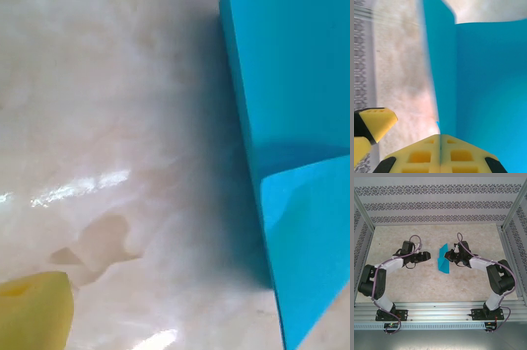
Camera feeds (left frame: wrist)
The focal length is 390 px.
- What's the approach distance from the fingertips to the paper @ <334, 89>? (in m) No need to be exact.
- 0.09 m
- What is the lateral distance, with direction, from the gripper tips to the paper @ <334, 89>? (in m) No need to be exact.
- 0.05 m to the right
